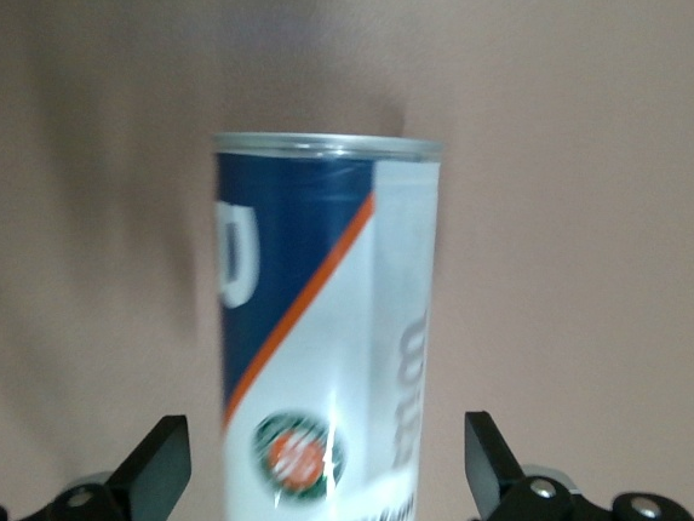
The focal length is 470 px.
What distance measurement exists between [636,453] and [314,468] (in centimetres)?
21.7

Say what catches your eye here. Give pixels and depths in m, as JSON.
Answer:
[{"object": "tennis can", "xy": [320, 359], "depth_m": 0.122}]

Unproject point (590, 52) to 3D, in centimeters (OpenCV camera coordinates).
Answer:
(10.8, -9.2, 20.1)

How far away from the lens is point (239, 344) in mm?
129

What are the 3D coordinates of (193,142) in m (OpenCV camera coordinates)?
(-0.062, -0.048, 0.191)

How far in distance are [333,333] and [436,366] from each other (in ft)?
0.395

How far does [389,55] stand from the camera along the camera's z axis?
0.630ft

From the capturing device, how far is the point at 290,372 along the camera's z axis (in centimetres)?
12.3

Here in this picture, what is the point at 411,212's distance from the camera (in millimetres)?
129

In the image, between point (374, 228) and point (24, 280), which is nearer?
point (374, 228)

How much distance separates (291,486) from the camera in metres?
0.129

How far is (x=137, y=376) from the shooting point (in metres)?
0.211

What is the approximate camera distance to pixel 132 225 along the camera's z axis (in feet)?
0.644

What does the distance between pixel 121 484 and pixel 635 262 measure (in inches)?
9.15

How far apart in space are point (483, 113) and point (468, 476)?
145 mm

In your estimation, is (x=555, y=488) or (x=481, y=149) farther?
(x=481, y=149)

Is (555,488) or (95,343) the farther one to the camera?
(95,343)

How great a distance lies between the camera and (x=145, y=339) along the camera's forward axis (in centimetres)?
20.8
